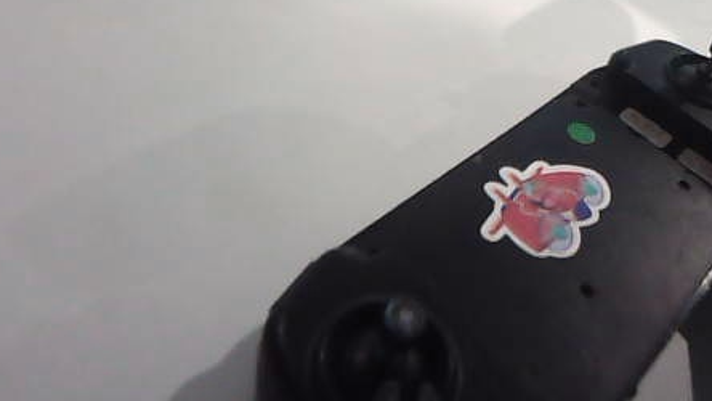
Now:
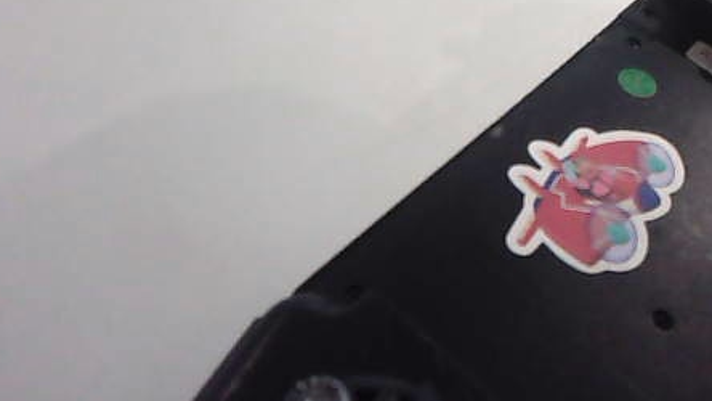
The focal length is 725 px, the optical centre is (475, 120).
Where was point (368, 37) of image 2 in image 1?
[386, 82]
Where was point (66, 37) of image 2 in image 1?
[175, 63]
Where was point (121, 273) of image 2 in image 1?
[209, 223]
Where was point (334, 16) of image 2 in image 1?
[363, 65]
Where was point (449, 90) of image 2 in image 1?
[444, 125]
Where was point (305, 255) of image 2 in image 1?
[335, 227]
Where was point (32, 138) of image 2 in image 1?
[151, 129]
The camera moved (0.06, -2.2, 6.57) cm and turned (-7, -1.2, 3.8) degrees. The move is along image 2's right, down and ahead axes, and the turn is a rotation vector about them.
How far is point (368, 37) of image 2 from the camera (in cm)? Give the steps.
In image 1: (386, 82)
Lens distortion: small
Without the rotation = (386, 82) rotated by (7, 1.2, -3.8) degrees = (395, -2)
Shift in y = -2 − 37 = -39 px
Pixels from centre = -2 − 120 = -122 px
Depth = (focal length × move down − pixels from centre × move ahead) ÷ shift = (725 × (-2.2) − (-122) × 6.57) ÷ (-39) = (-1595 − (-801.54)) ÷ (-39) = -793.46 ÷ (-39) = 20.3 cm
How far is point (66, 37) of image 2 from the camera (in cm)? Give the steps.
In image 1: (175, 63)
Lens distortion: small
Without the rotation = (175, 63) rotated by (7, 1.2, -3.8) degrees = (182, -7)
Shift in x = 182 − 66 = 116 px
Pixels from centre = 182 − 475 = -293 px
Depth = (focal length × move right − pixels from centre × move ahead) ÷ shift = (725 × 0.06 − (-293) × 6.57) ÷ 116 = (43.5 − (-1925.01)) ÷ 116 = 1968.51 ÷ 116 = 17.0 cm
